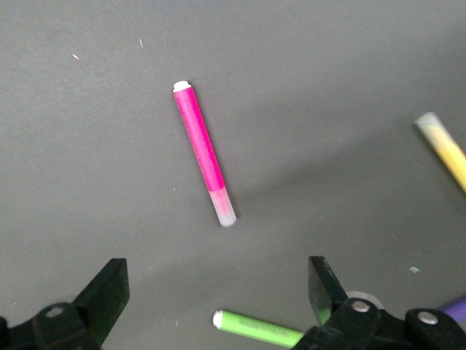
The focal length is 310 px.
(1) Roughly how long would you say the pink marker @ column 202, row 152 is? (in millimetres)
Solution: Roughly 137 millimetres
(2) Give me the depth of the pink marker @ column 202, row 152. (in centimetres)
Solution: Roughly 27 centimetres
